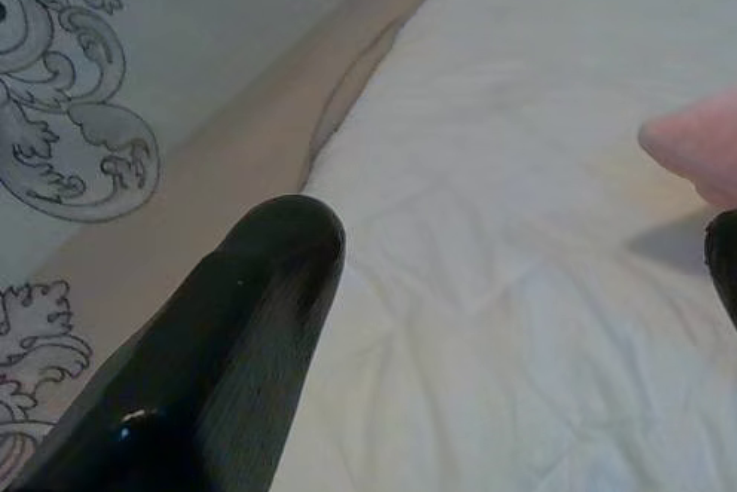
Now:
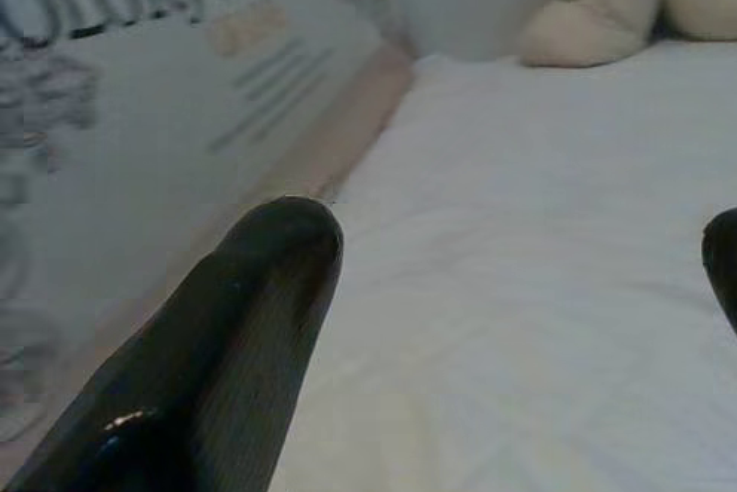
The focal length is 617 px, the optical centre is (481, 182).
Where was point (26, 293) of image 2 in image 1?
[125, 93]
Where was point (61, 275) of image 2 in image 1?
[152, 82]
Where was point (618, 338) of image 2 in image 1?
[664, 183]
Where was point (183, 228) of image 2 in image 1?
[253, 56]
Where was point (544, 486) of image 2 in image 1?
[589, 294]
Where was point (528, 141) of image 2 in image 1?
[582, 6]
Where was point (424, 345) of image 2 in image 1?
[479, 178]
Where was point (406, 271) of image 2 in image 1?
[461, 115]
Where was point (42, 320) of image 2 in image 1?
[139, 119]
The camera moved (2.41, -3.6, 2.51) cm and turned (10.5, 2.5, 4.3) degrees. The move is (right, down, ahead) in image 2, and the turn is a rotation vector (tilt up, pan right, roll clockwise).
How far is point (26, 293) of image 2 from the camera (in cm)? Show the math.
Match in image 1: (125, 93)
Lens distortion: small
With the camera's turn undone = (125, 93) rotated by (-10.5, -2.5, -4.3) degrees = (89, 234)
Parallax in x = 89 - 26 = 63 px
Pixels from centre = 89 - 481 = -392 px
Depth = (focal length · move right - pixels from centre · move ahead) / parallax = (617 · 2.41 - (-392) · 2.51) / 63 = (1486.97 - (-983.92)) / 63 = 2470.89 / 63 = 39.2 cm
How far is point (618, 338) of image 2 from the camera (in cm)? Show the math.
Match in image 1: (664, 183)
Lens distortion: small
With the camera's turn undone = (664, 183) rotated by (-10.5, -2.5, -4.3) degrees = (641, 284)
Parallax in y = 284 - 338 = -54 px
Pixels from centre = 284 - 182 = 102 px
Depth = (focal length · move down - pixels from centre · move ahead) / parallax = (617 · (-3.6) - 102 · 2.51) / (-54) = (-2221.2 - 256.02) / (-54) = -2477.22 / (-54) = 45.9 cm
